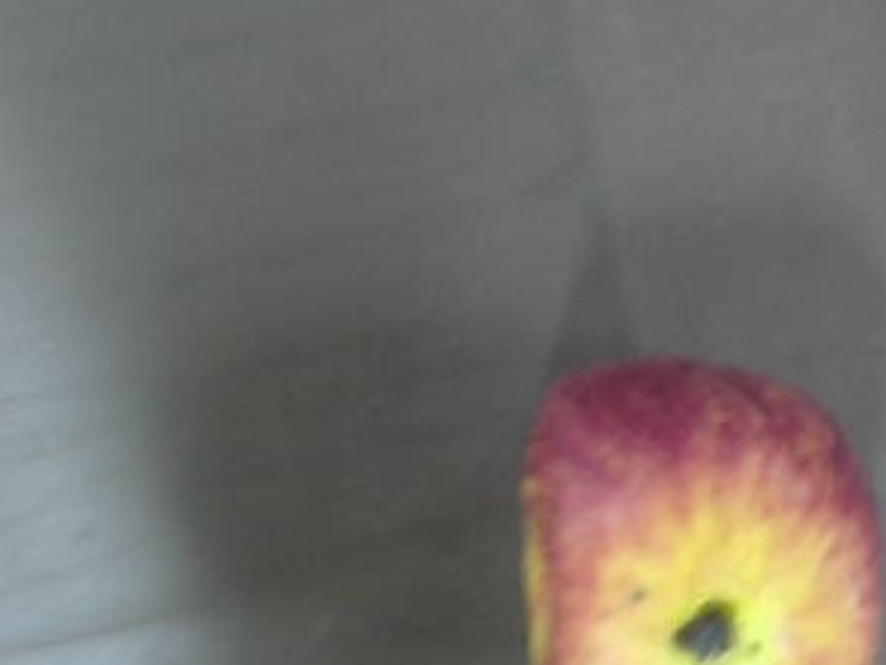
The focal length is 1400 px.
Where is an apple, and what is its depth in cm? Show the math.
Pixel: (698, 510)
Edges: (525, 572), (878, 572)
Size in pixels = 878 − 525 = 353 px
Physical size ≈ 5.3 cm
Distance from the camera = focal length × physical size / size in pixels = 1400 × 5.3 / 353 = 21.0 cm
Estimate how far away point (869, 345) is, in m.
0.258
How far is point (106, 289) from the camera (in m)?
0.254
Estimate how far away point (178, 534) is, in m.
0.267
